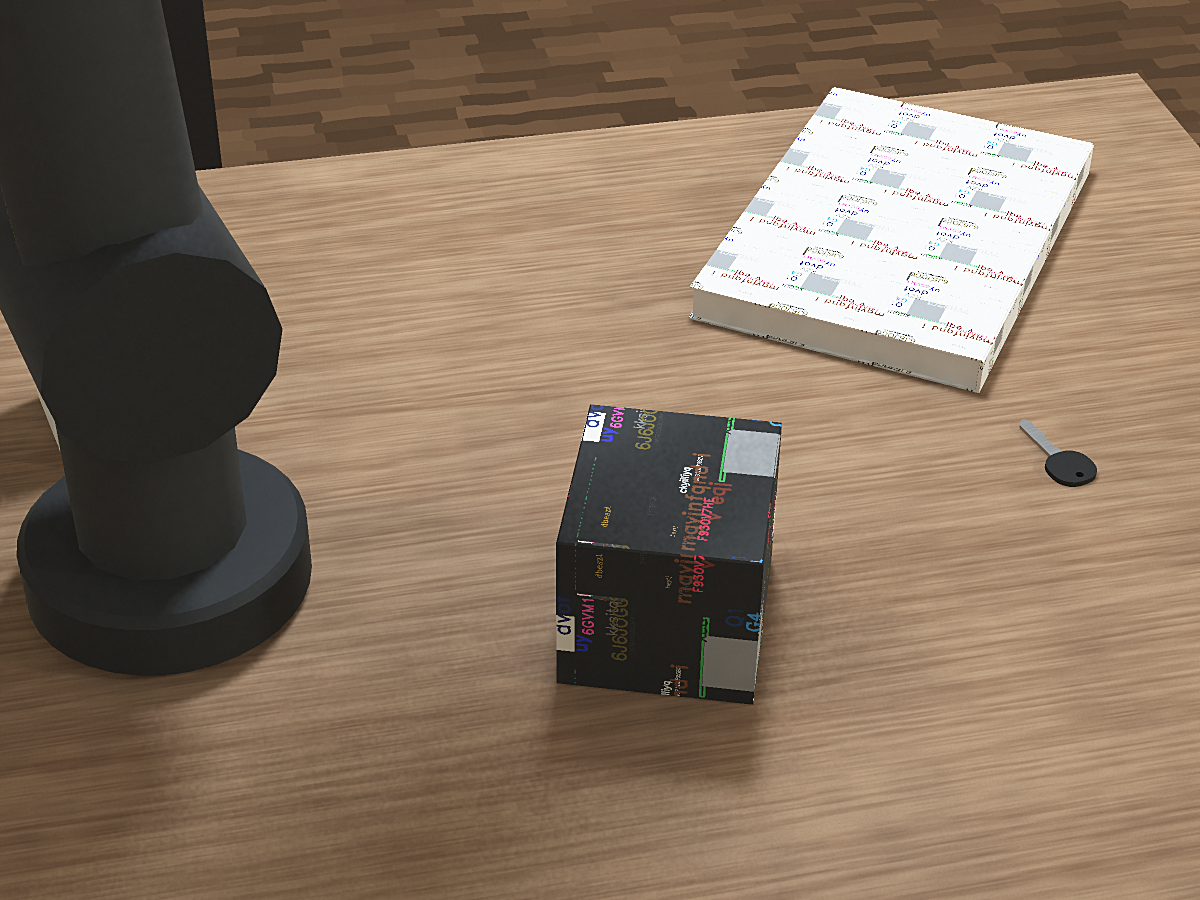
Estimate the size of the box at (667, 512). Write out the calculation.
Actual size ~ 12.2 cm
Edges: (648, 692), (678, 413)
Apparent size = sqrt((678 - 648)**2 + (692 - 413)**2) = 281 px
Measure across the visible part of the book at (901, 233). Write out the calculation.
Actual size ~ 16.3 cm
Edges: (755, 196), (1040, 269)
Apparent size = sqrt((1040 - 755)**2 + (269 - 196)**2) = 294 px
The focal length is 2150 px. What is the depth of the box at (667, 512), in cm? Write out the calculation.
Depth = focal length * actual size / apparent size = 2150 * 12.2 / 281 = 93.3 cm
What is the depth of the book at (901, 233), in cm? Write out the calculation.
Depth = focal length * actual size / apparent size = 2150 * 16.3 / 294 = 119.2 cm
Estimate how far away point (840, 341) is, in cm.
111.6
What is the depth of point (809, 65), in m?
3.108
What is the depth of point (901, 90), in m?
3.054
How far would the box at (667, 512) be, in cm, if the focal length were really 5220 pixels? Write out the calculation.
Depth = focal length * actual size / apparent size = 5220 * 12.2 / 281 = 226.6 cm
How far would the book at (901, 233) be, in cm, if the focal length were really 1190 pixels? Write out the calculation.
Depth = focal length * actual size / apparent size = 1190 * 16.3 / 294 = 66.0 cm
